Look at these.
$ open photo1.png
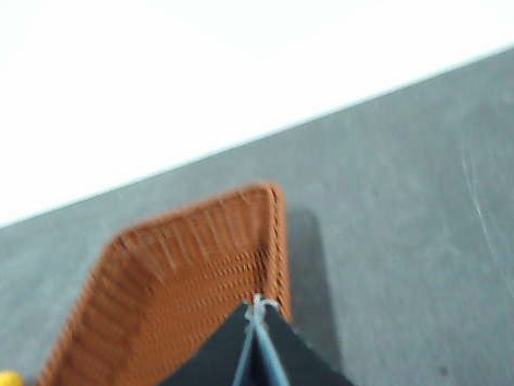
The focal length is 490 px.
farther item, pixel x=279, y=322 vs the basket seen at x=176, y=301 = basket seen at x=176, y=301
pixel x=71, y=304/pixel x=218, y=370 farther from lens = pixel x=71, y=304
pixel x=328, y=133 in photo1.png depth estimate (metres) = 0.73
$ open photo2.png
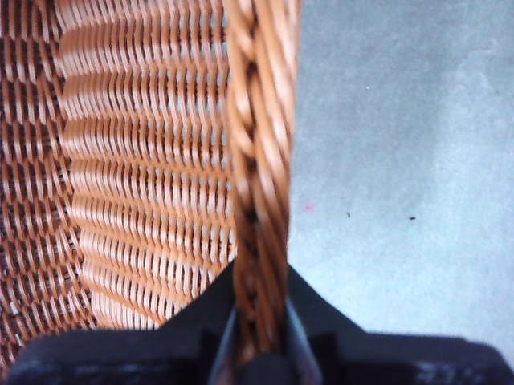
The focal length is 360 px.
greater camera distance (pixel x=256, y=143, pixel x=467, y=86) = pixel x=467, y=86
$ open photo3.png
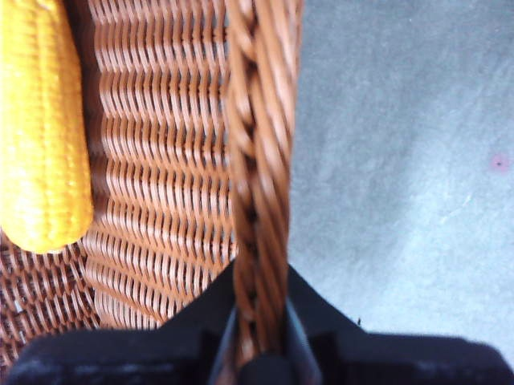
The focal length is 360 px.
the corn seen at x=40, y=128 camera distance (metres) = 0.19
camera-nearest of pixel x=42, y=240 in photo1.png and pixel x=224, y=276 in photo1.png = pixel x=224, y=276 in photo1.png
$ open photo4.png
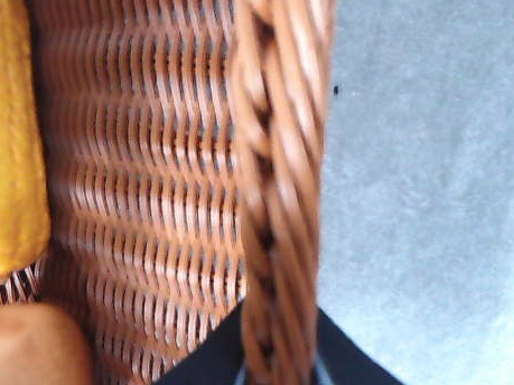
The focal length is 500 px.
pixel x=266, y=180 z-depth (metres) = 0.09
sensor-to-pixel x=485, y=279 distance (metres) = 0.24
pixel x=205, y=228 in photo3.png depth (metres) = 0.18
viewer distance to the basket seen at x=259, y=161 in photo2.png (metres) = 0.09
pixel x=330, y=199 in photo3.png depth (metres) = 0.25
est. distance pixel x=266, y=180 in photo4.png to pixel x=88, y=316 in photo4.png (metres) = 0.15
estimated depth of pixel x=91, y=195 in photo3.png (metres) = 0.22
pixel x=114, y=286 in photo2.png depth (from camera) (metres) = 0.23
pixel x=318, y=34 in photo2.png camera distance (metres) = 0.33
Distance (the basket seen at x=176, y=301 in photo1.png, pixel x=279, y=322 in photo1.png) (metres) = 0.39
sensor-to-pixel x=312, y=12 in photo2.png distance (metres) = 0.33
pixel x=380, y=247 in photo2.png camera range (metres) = 0.33
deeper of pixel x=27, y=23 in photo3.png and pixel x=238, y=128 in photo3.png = pixel x=27, y=23 in photo3.png
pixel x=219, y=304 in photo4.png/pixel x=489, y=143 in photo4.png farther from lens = pixel x=489, y=143 in photo4.png
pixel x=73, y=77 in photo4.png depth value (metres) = 0.20
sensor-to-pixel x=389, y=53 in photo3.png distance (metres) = 0.22
